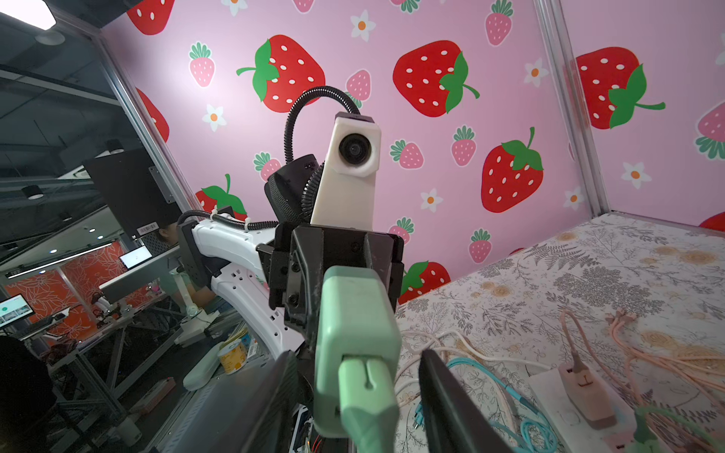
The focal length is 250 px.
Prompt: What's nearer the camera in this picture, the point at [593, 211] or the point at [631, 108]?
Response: The point at [631, 108].

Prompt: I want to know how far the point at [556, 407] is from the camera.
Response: 306mm.

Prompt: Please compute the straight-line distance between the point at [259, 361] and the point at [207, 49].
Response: 805mm.

